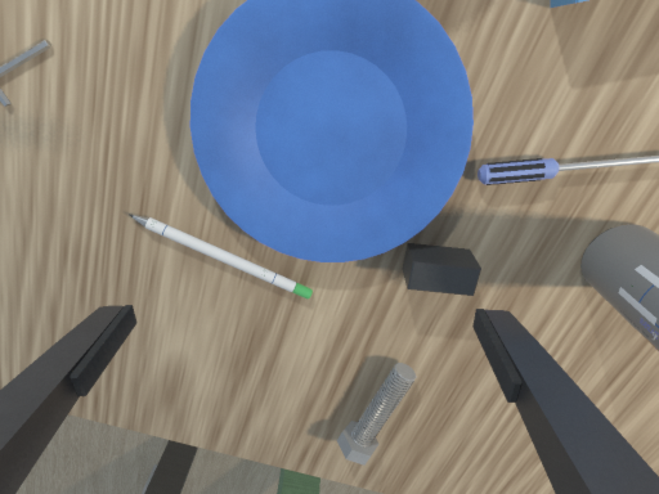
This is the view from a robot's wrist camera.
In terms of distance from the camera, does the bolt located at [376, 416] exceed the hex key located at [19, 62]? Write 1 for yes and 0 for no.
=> 1
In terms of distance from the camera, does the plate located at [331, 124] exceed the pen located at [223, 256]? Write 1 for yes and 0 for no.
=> 0
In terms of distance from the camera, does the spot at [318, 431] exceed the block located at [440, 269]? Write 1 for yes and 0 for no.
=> 1
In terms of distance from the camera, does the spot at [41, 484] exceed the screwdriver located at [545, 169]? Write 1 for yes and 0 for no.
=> 1
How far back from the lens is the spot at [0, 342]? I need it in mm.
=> 361 mm
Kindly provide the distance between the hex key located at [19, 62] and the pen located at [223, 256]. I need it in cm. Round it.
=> 17 cm
